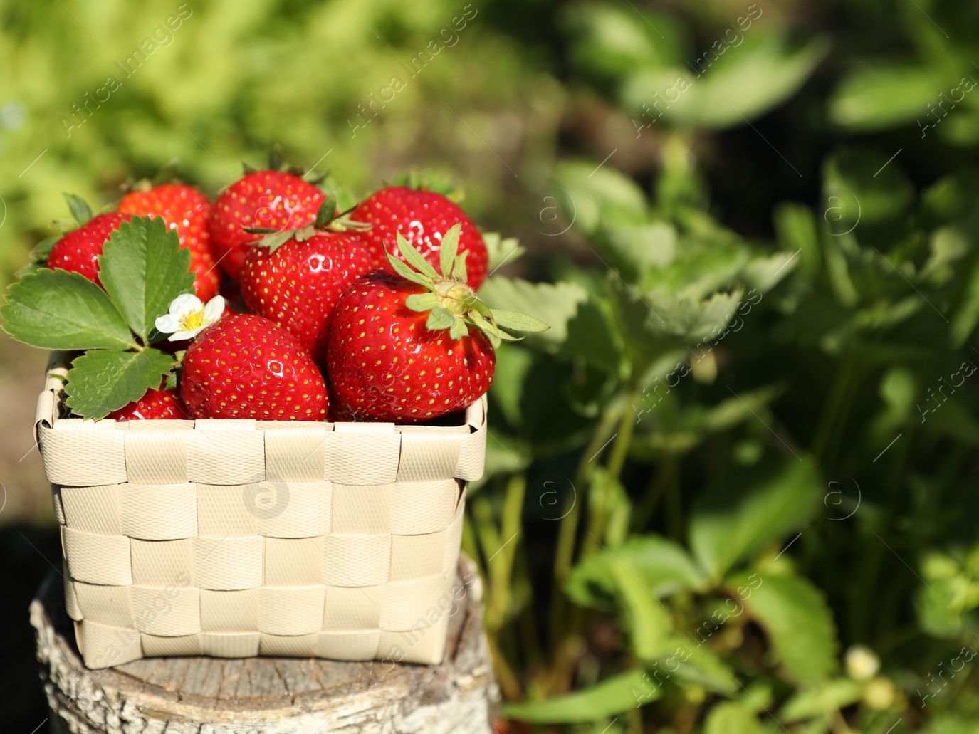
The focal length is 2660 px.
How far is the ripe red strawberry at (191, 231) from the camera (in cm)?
70.6
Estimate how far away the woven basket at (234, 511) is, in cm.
66.6
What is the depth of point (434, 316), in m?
0.657
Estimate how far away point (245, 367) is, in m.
0.659
